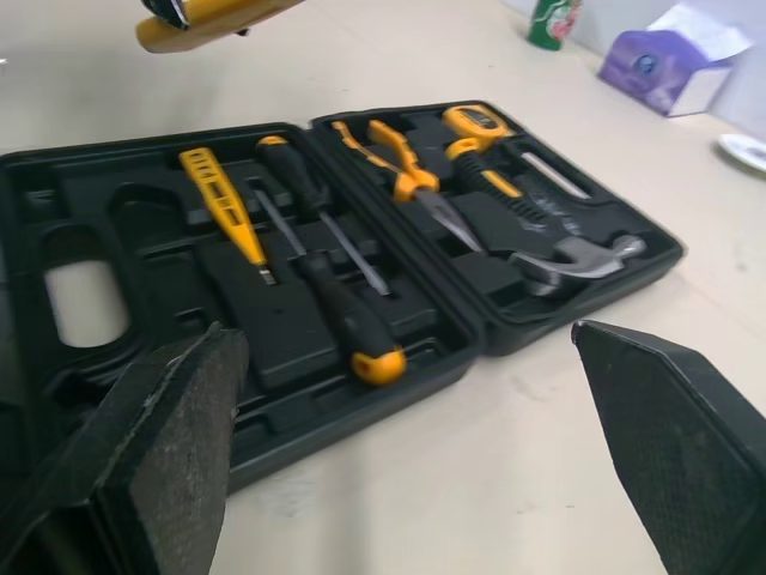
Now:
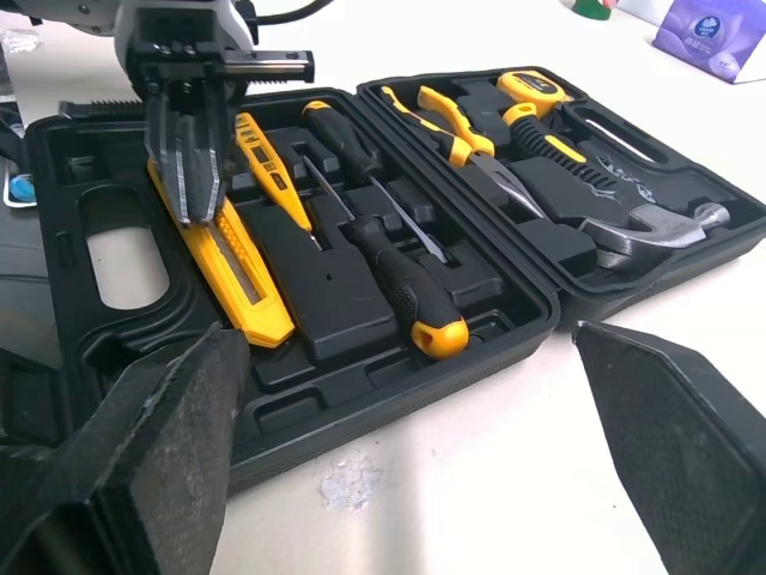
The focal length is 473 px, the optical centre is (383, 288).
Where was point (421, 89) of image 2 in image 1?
[371, 123]
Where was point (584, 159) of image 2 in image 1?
[518, 194]
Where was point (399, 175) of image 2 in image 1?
[347, 210]
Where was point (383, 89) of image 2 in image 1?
[334, 124]
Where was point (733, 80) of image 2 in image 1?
[667, 114]
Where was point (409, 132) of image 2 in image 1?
[357, 168]
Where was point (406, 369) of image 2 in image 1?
[347, 395]
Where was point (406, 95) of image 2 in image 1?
[357, 129]
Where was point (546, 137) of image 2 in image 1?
[485, 172]
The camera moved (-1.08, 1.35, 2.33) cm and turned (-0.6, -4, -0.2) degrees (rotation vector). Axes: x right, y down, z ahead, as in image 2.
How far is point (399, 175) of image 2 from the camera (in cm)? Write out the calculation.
In image 1: (347, 210)
Lens distortion: small
Corrected for the turn = (347, 210) rotated by (0.6, 4, 0.2) degrees = (380, 205)
Disparity in y = 205 - 175 = 30 px
Pixels from centre = 205 - 288 = -83 px
Depth = (focal length · move down - pixels from centre · move ahead) / disparity = (473 · 1.35 - (-83) · 2.33) / 30 = (638.55 - (-193.39)) / 30 = 831.94 / 30 = 27.7 cm
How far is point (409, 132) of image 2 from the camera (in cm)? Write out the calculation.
In image 1: (357, 168)
Lens distortion: small
Corrected for the turn = (357, 168) rotated by (0.6, 4, 0.2) degrees = (390, 163)
Disparity in y = 163 - 132 = 31 px
Pixels from centre = 163 - 288 = -125 px
Depth = (focal length · move down - pixels from centre · move ahead) / disparity = (473 · 1.35 - (-125) · 2.33) / 31 = (638.55 - (-291.25)) / 31 = 929.8 / 31 = 30.0 cm
